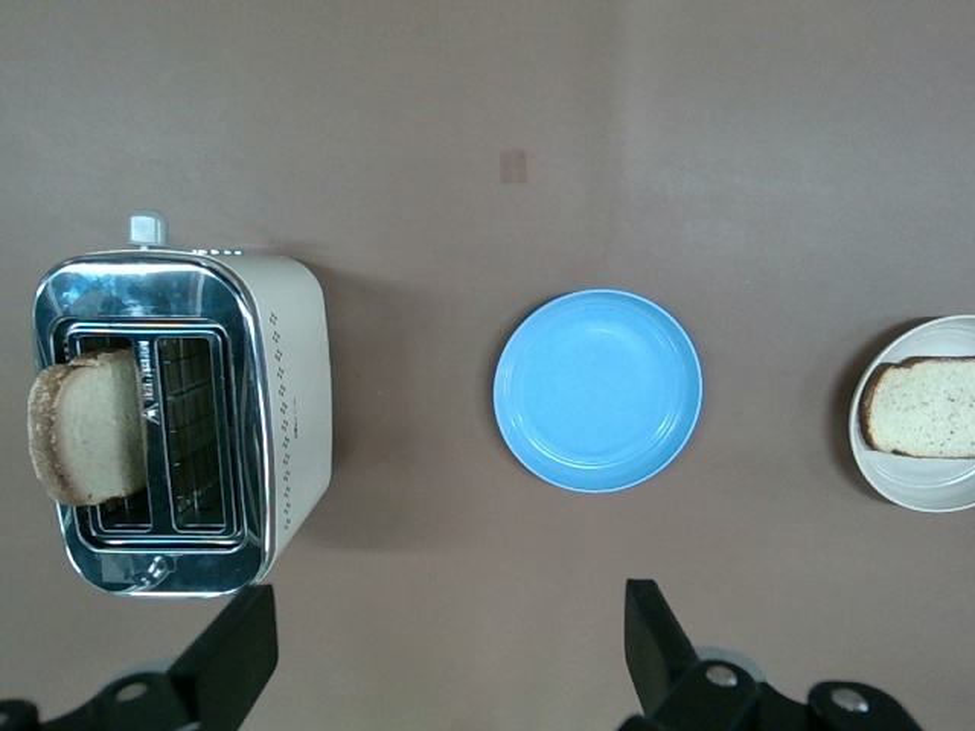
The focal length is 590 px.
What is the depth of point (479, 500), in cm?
60.4
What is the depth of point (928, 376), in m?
0.567
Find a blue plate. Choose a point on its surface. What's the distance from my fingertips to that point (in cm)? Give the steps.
Where the fingertips would meet: at (455, 595), depth ≈ 16.4 cm
Blue plate: at (597, 389), depth ≈ 57.7 cm
Ahead = object depth − fingertip depth = 57.7 − 16.4 = 41.3 cm
Right of the fingertips ≈ 11.3 cm
Down from the fingertips ≈ -4.6 cm
Straight-line distance = √(ahead² + right² + down²) = √(41.3² + 11.3² + (-4.6)²) = 43.1 cm
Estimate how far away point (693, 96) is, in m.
0.533
